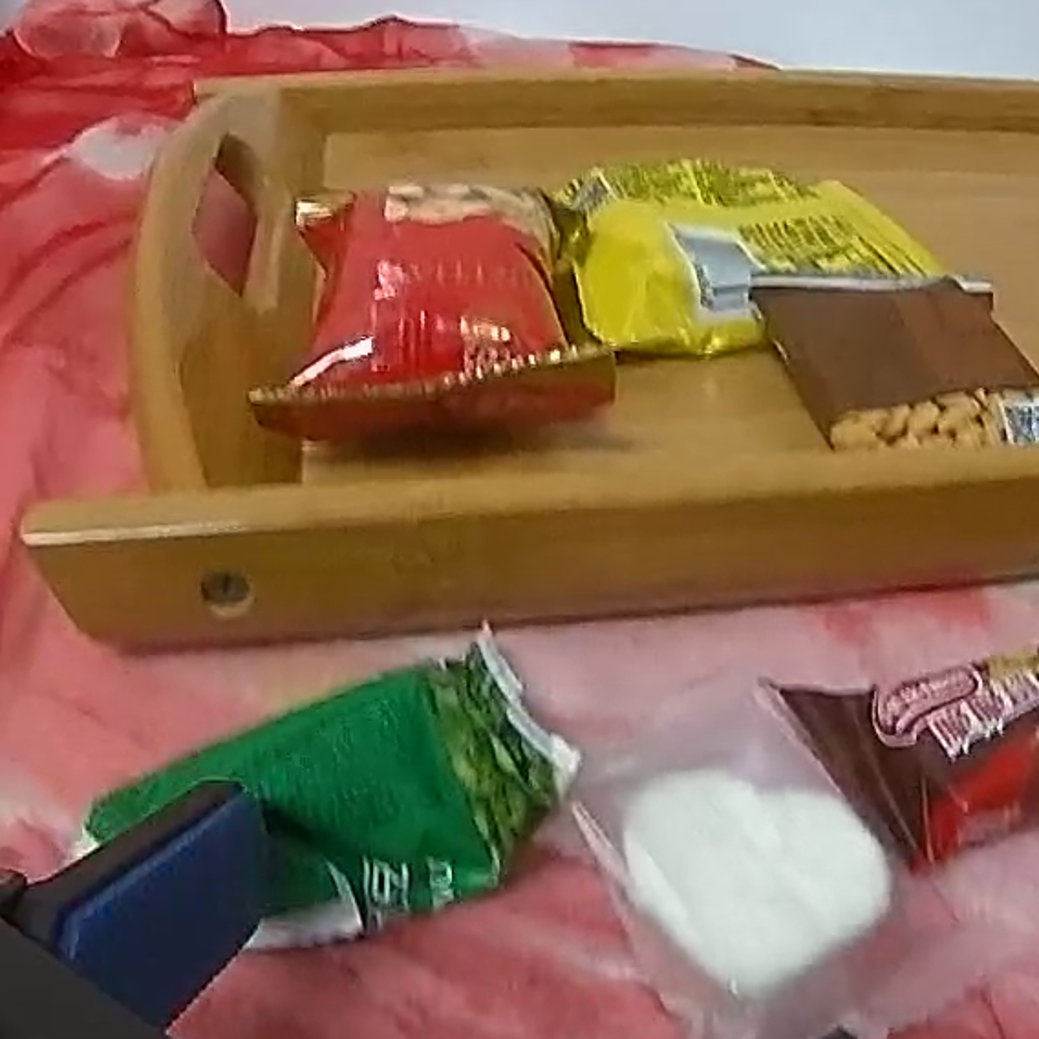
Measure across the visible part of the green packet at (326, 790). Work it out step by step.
Real size ≈ 3.1 cm
Edges: (295, 706), (379, 927)
Size in pixels = √((379 - 295)² + (927 - 706)²) = 236 px
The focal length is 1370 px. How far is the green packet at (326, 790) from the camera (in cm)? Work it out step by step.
Depth = focal length × real size / size in pixels = 1370 × 3.1 / 236 = 18.0 cm
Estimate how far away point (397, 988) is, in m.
0.163
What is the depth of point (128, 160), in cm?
39.0
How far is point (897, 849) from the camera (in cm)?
17.8
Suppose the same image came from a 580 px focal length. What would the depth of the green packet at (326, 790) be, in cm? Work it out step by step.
Depth = focal length × real size / size in pixels = 580 × 3.1 / 236 = 7.6 cm
